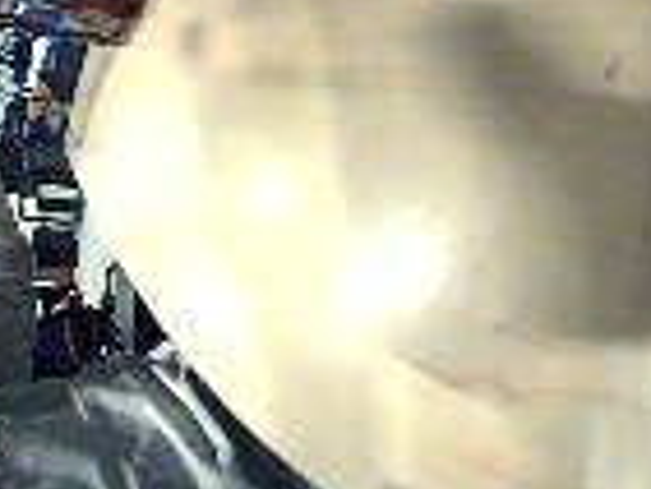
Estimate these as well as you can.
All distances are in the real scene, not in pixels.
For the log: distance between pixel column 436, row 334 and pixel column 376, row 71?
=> 6.6 cm
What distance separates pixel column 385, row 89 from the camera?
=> 8.3 cm
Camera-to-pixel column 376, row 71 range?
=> 8.4 cm
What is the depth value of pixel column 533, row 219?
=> 6.4 cm
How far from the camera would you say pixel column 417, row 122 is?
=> 7.8 cm
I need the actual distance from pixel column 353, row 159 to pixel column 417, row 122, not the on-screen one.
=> 2.1 cm
